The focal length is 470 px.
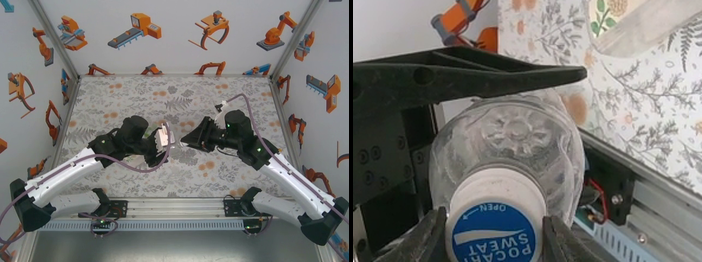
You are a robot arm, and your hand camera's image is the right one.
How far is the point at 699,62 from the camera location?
417mm

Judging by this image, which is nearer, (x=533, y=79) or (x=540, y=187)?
(x=540, y=187)

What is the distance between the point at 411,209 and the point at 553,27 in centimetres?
42.7

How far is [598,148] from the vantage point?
1.835 feet

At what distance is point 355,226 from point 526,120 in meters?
0.09

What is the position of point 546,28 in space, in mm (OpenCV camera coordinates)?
(24, -135, 631)

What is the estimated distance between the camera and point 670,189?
0.47 meters

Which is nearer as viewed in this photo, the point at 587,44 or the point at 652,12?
the point at 652,12

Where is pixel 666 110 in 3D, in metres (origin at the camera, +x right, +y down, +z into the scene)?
(0.134, -0.019, 0.458)

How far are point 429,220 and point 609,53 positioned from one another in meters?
0.34

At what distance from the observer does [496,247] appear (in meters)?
0.13

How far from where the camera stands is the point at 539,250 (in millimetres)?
137

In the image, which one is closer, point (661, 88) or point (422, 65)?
point (422, 65)

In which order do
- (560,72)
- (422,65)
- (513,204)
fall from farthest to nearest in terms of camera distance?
1. (560,72)
2. (422,65)
3. (513,204)

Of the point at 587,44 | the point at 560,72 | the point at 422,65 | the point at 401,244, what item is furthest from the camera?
the point at 587,44

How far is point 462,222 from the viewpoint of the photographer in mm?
133

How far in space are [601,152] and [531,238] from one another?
42.9cm

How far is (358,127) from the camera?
0.20 m

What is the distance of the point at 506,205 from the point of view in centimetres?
13.3

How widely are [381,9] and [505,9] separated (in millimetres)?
192

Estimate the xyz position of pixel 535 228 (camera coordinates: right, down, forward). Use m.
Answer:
(0.002, 0.028, 0.135)

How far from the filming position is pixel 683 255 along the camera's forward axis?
46.5 cm
